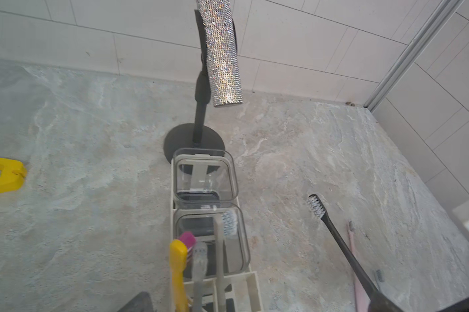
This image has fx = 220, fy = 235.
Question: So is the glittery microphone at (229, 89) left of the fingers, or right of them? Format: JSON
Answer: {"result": "left"}

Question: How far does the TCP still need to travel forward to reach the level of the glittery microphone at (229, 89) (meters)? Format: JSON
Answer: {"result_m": 0.217}

